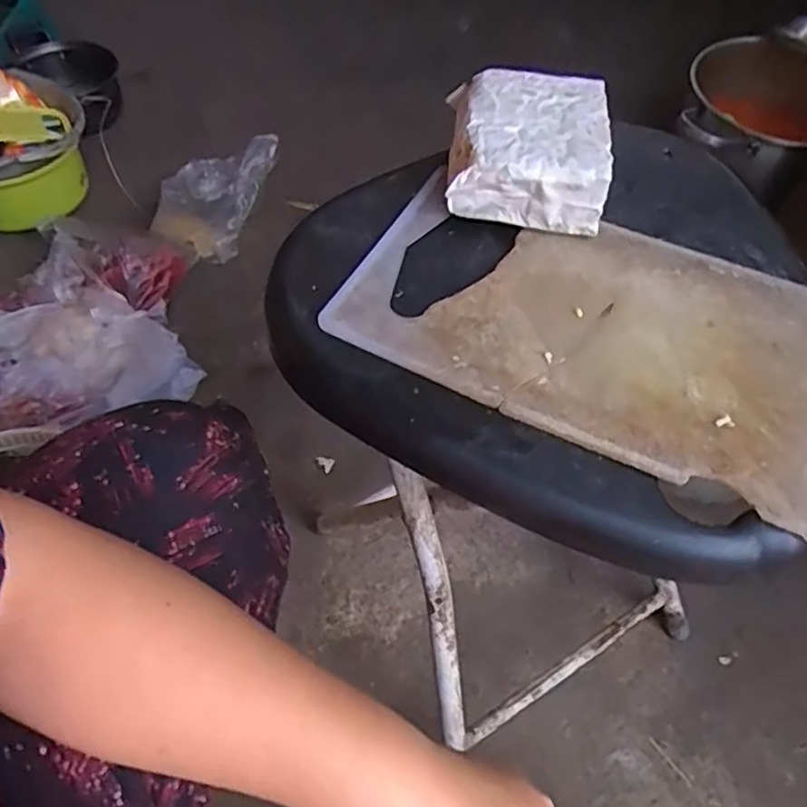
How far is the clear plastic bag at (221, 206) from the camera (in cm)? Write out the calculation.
Edge pixels: (270, 134), (215, 262)
Real size: about 20.2 cm
Size in the image = sqrt((270 - 215)^2 + (262 - 134)^2) = 139 px
Focal length: about 680 px
Depth = focal length * real size / size in the image = 680 * 20.2 / 139 = 98.8 cm
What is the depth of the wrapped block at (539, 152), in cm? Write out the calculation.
Edge pixels: (449, 155), (613, 155)
Real size: about 8.9 cm
Size in the image = 613 - 449 = 164 px
Depth = focal length * real size / size in the image = 680 * 8.9 / 164 = 36.9 cm
